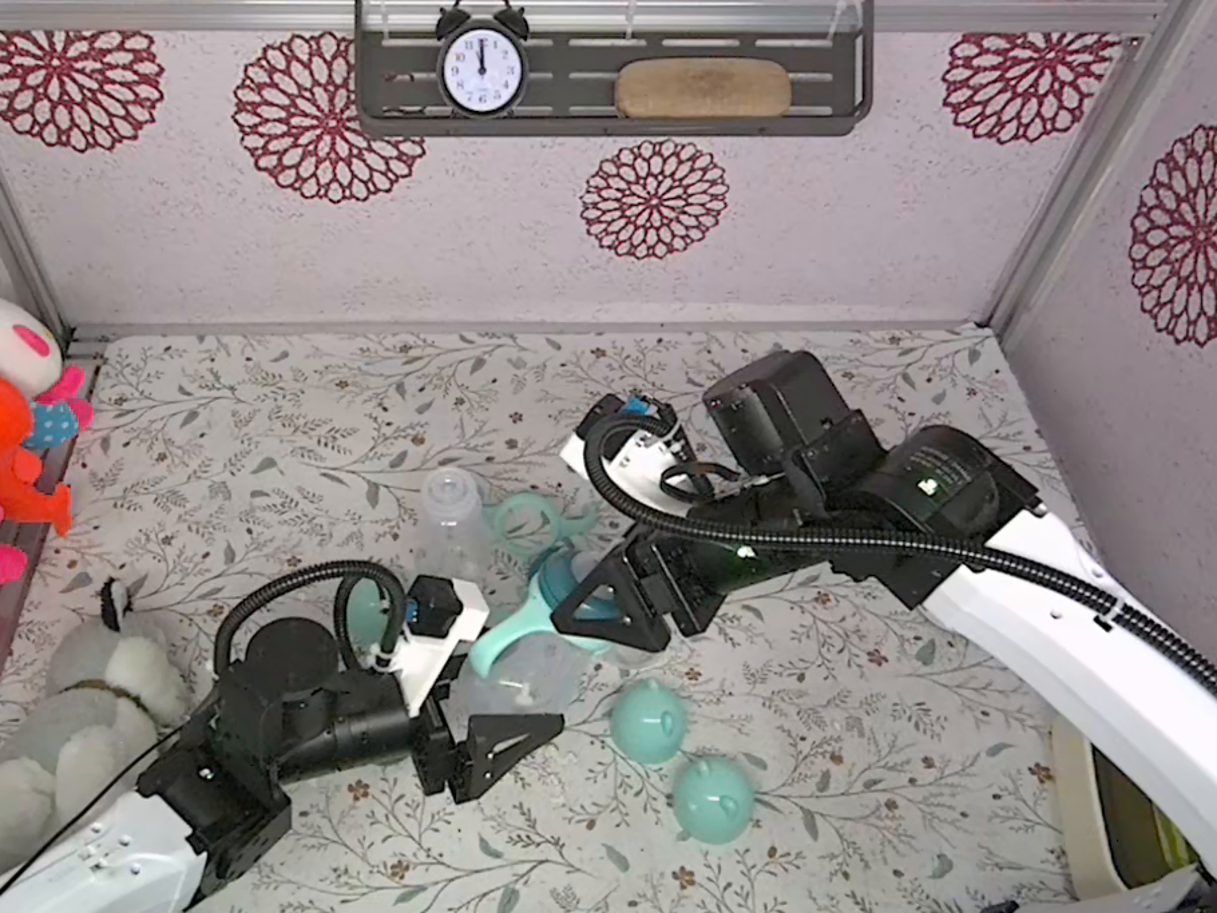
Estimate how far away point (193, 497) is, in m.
1.081
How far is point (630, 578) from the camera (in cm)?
59.3
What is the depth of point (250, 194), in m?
1.131
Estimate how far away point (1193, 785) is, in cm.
43.3
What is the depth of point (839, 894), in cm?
82.3
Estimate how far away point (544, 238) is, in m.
1.194
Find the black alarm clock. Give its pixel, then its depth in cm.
(480, 58), 91.4 cm
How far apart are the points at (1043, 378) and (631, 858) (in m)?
0.792
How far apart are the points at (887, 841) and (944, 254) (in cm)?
69.9
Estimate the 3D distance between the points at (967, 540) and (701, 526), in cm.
16.7
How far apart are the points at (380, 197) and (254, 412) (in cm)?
28.8
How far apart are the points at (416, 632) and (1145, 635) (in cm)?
39.3
